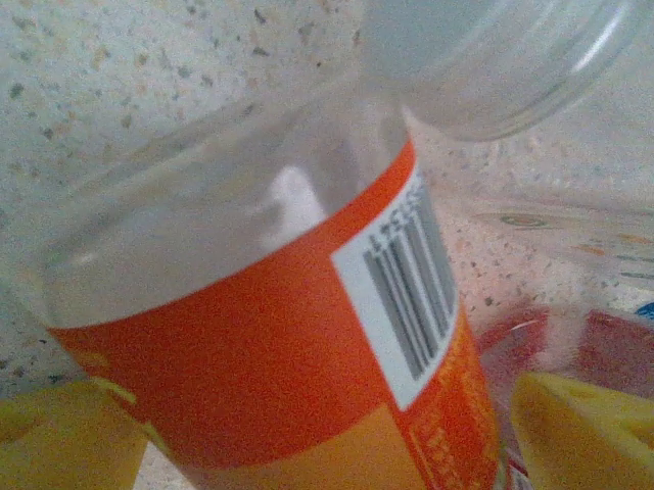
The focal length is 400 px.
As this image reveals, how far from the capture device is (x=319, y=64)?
9.8 cm

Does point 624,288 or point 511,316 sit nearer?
point 511,316

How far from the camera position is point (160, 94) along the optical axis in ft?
0.276

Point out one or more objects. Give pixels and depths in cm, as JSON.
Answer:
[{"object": "orange-labelled bottle", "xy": [257, 348], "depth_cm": 4.2}]

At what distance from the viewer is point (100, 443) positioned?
0.073 m

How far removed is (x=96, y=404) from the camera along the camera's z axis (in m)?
0.073

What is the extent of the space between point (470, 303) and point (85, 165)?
0.120 metres

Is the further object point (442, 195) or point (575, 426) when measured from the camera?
point (442, 195)

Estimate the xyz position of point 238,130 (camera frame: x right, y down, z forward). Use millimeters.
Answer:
(-20, -26, 92)

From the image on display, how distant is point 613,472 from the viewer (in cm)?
6.1

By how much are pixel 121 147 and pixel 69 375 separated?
51 mm

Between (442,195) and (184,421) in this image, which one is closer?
(184,421)

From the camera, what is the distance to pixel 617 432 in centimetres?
6.3

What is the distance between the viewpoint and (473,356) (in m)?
0.063

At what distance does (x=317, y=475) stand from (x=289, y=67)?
0.280 feet

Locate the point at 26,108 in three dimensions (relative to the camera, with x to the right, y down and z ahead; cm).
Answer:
(-5.7, -2.6, 7.5)

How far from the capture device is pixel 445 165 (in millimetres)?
118
